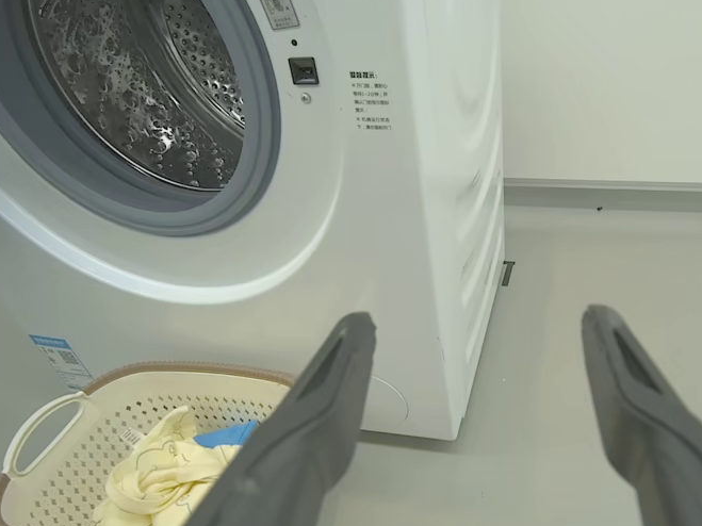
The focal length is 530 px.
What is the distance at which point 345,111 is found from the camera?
1.402 ft

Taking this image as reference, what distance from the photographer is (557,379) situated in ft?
2.32

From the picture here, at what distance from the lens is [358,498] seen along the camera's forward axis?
636mm

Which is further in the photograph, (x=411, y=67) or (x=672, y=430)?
(x=411, y=67)

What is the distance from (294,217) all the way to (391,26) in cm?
21.7

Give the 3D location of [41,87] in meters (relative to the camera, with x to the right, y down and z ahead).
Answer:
(-0.306, -0.177, 0.610)

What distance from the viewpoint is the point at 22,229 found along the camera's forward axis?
2.195 ft

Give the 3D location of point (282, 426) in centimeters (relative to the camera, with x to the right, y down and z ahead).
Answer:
(-1.0, 2.5, 8.5)

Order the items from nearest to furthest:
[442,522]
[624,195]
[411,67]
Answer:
1. [411,67]
2. [442,522]
3. [624,195]

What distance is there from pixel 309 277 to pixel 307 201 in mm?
78

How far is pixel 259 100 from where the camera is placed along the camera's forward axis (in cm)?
47.0

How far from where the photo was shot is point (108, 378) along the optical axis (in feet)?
2.26

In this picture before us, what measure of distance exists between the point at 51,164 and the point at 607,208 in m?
0.96

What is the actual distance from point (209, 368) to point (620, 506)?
0.49 m

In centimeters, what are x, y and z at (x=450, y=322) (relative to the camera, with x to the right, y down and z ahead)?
(10.4, 6.3, 55.9)

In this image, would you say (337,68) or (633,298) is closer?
(337,68)

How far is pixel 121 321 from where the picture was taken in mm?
707

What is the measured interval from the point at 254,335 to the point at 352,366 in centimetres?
55.3

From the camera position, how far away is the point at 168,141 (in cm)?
65.6

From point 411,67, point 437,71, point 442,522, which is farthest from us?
point 442,522

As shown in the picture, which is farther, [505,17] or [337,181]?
[505,17]

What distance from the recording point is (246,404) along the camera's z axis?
671mm

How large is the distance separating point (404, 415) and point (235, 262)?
0.841ft
